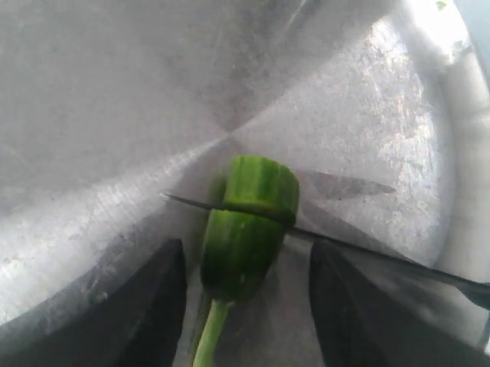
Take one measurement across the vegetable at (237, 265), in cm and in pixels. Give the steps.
Physical size ≈ 1.9 cm
Edge pixels: (203, 250), (264, 277)
Size in pixels = √((264 − 203)² + (277 − 250)²) = 67 px
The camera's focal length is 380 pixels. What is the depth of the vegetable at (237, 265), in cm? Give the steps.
Depth = focal length × physical size / size in pixels = 380 × 1.9 / 67 = 10.8 cm
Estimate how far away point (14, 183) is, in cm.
11.1
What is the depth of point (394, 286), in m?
0.145
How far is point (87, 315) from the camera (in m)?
0.076
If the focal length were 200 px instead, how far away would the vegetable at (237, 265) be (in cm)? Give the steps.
Depth = focal length × physical size / size in pixels = 200 × 1.9 / 67 = 5.7 cm
